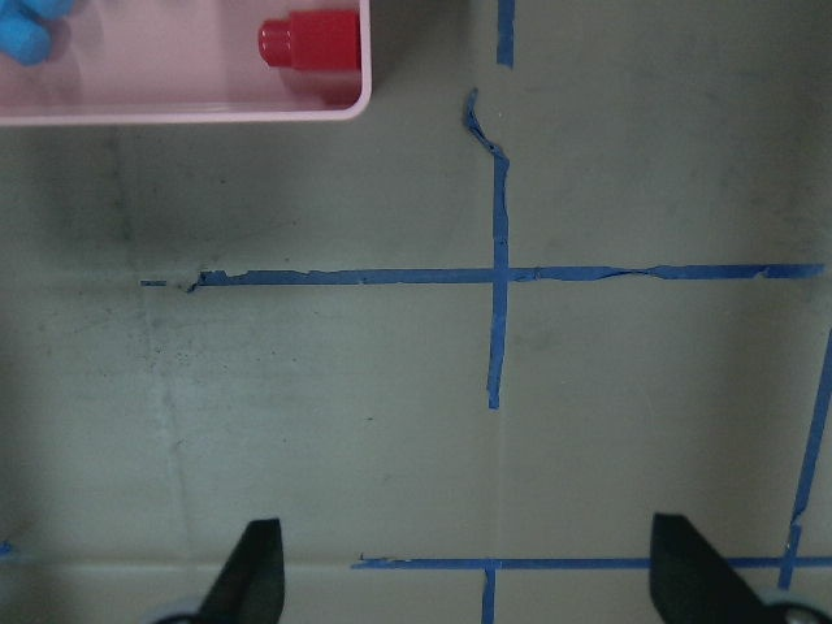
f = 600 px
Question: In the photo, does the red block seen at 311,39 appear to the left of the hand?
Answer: yes

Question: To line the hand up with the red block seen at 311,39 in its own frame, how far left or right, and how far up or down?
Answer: 7.4 cm to the left, then 19.3 cm up

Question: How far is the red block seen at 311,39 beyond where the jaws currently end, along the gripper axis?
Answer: 21.1 cm

